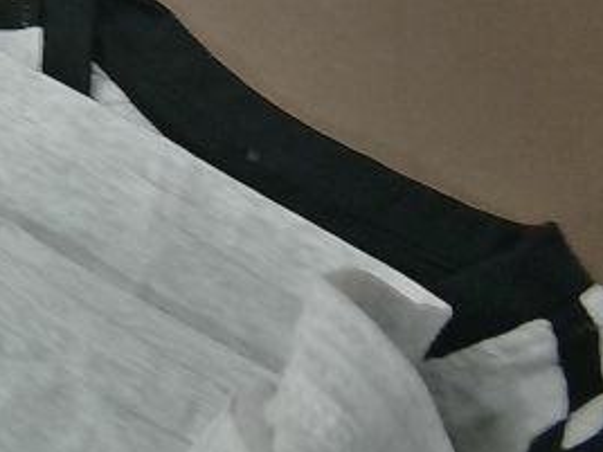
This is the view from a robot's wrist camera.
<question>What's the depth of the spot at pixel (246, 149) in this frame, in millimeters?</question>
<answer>about 315 millimeters</answer>
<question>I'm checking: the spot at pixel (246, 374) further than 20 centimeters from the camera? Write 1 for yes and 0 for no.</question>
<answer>1</answer>
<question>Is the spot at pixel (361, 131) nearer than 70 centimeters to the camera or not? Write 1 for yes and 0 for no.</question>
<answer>1</answer>
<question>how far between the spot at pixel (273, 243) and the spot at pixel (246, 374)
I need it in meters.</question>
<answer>about 0.040 meters</answer>
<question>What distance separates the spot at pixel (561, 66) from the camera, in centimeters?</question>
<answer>about 30.6 centimeters</answer>
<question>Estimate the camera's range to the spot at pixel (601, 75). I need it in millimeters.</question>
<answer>about 304 millimeters</answer>
